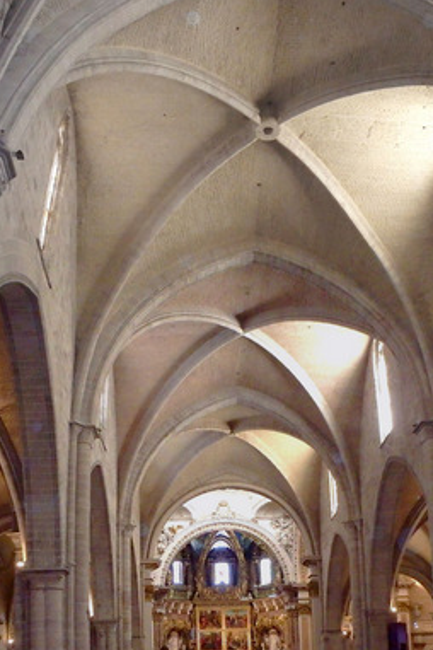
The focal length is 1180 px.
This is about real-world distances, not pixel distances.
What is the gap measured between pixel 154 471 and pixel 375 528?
1248 cm

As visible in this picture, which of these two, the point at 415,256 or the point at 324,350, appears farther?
the point at 324,350

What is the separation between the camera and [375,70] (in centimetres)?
1890

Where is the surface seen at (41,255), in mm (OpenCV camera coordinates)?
(-2655, -1066, 18046)

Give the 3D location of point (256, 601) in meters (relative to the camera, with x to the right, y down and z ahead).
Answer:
(1.92, 13.13, 57.29)

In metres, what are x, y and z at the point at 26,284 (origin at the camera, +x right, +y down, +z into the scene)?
(-2.64, -0.57, 16.54)

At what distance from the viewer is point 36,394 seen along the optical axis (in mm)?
19279

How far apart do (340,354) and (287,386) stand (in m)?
2.96

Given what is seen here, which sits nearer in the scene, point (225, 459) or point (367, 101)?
point (367, 101)

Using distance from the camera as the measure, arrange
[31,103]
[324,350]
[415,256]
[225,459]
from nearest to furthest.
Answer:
[31,103] → [415,256] → [324,350] → [225,459]

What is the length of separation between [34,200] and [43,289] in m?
1.47

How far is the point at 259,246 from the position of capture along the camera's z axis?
2548cm

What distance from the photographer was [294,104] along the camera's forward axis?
20.5 metres

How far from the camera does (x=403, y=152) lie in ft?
71.6

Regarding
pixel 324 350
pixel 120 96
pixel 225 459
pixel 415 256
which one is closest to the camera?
pixel 120 96

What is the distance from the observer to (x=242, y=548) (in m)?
58.9

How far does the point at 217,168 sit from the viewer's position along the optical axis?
2169cm

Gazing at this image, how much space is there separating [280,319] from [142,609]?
1796 cm

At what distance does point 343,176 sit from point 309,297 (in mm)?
5834

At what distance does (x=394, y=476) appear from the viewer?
29577 millimetres

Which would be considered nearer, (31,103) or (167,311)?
(31,103)

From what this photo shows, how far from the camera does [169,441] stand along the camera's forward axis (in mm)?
41339

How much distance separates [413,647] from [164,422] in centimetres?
2020
